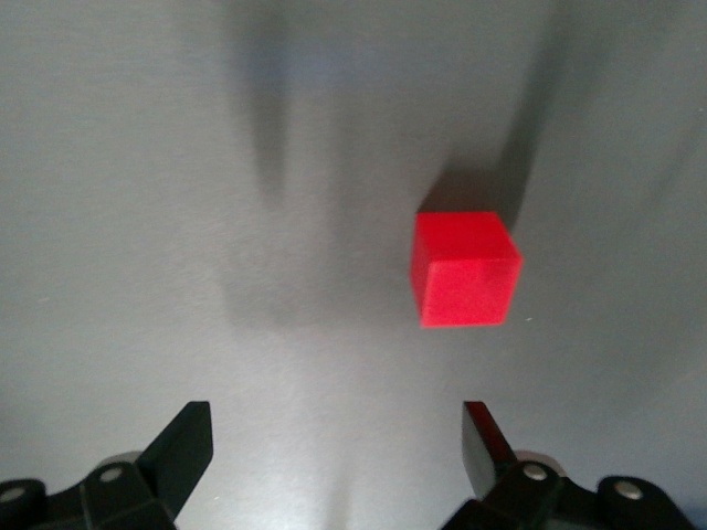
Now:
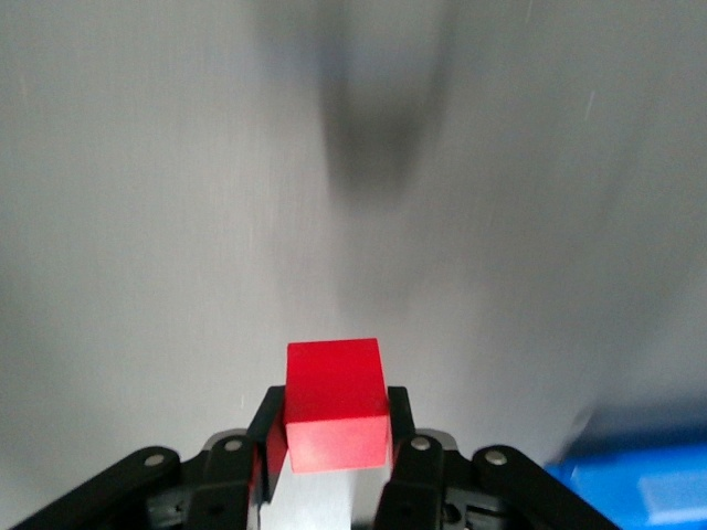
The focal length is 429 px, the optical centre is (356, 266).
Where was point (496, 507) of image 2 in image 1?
on the gripper
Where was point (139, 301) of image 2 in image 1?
[123, 430]
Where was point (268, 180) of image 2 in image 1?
[245, 355]
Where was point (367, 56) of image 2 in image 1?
[335, 279]
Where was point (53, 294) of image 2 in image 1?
[44, 423]
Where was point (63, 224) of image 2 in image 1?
[58, 378]
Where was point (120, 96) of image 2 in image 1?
[117, 297]
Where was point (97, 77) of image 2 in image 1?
[98, 285]
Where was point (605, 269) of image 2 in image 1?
[548, 419]
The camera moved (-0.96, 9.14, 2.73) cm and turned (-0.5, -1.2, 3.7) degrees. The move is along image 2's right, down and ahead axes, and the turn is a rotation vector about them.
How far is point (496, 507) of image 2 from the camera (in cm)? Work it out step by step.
In image 1: it moves with the camera, so can't triangulate
Depth ≈ 9.9 cm
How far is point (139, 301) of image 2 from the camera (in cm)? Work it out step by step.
In image 1: (123, 430)
Lens distortion: small
Without the rotation = (123, 430) rotated by (0.5, 1.2, -3.7) degrees = (146, 438)
Shift in y = 438 - 301 = 137 px
Pixels from centre = 438 - 266 = 172 px
Depth = (focal length * move down - pixels from centre * move ahead) / shift = (429 * 9.14 - 172 * 2.73) / 137 = (3921.06 - 469.56) / 137 = 3451.5 / 137 = 25.2 cm
